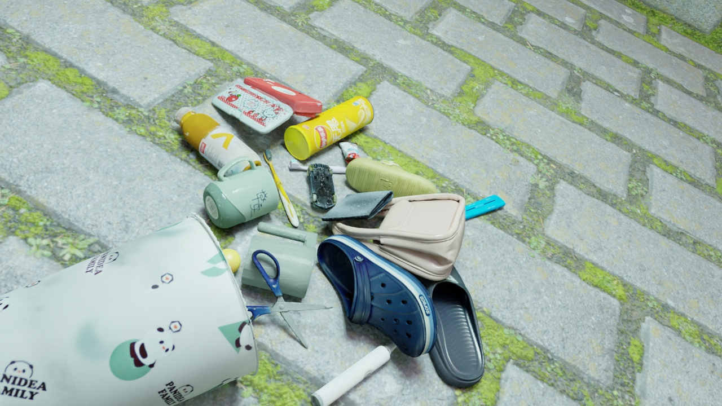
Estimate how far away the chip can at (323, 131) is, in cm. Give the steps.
Opposite edges: (286, 147), (373, 108)
Physical size parallel to the image plane ~ 20.1 cm
Size in pixels = sqrt((373 - 286)**2 + (147 - 108)**2) = 95 px
Focal length ~ 520 px
Depth = focal length * physical size / size in pixels = 520 * 20.1 / 95 = 110.0 cm
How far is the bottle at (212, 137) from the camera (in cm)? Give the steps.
Opposite edges: (176, 111), (247, 169)
Physical size parallel to the image plane ~ 17.1 cm
Size in pixels = sqrt((247 - 176)**2 + (169 - 111)**2) = 92 px
Depth = focal length * physical size / size in pixels = 520 * 17.1 / 92 = 96.7 cm
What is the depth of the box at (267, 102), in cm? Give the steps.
Opposite edges: (212, 101), (322, 108)
Physical size parallel to the image plane ~ 22.5 cm
Size in pixels = sqrt((322 - 212)**2 + (108 - 101)**2) = 110 px
Depth = focal length * physical size / size in pixels = 520 * 22.5 / 110 = 106.4 cm
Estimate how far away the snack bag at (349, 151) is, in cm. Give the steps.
Opposite edges: (340, 141), (348, 163)
Physical size parallel to the image plane ~ 4.9 cm
Size in pixels = sqrt((348 - 340)**2 + (163 - 141)**2) = 23 px
Depth = focal length * physical size / size in pixels = 520 * 4.9 / 23 = 110.8 cm
